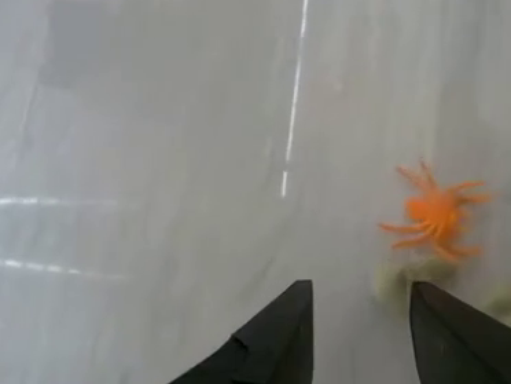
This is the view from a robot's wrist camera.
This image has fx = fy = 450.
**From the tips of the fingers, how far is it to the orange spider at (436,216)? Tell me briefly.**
roughly 1.8 inches

